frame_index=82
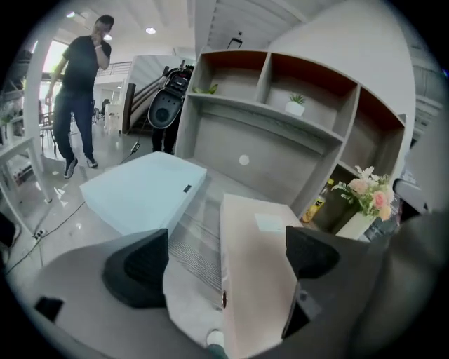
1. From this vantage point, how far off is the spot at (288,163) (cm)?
~40.9 cm
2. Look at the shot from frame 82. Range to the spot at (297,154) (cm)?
~38.2 cm
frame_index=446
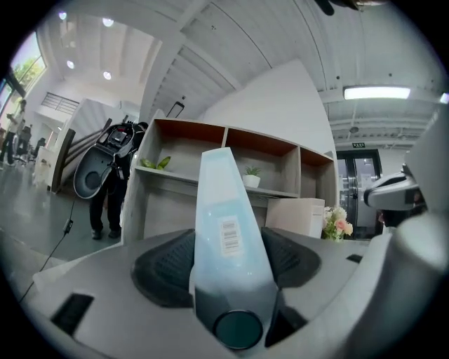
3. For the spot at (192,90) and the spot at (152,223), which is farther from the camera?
the spot at (192,90)
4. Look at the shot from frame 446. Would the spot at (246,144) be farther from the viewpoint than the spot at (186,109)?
no
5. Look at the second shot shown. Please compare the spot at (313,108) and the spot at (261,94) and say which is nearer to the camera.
the spot at (313,108)
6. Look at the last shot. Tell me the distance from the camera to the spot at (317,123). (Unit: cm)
~59.2 cm
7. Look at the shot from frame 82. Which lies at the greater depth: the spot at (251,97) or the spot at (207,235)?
the spot at (251,97)
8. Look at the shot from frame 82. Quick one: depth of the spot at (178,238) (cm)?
~20.2 cm
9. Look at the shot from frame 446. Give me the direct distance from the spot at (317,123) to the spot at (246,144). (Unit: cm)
~64.7 cm
